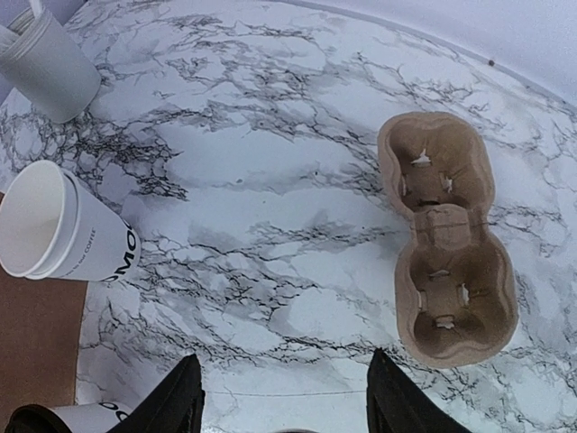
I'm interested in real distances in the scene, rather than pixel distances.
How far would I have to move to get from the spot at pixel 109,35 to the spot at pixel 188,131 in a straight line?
314 millimetres
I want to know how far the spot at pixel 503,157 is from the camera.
275 millimetres
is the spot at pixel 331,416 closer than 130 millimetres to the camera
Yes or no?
No
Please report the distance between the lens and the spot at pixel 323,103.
319 millimetres
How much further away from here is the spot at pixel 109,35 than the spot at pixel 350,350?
190 millimetres
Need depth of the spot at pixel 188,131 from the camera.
328 millimetres
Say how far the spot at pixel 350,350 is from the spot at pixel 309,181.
156 millimetres
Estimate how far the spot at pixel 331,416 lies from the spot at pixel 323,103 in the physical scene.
305 millimetres
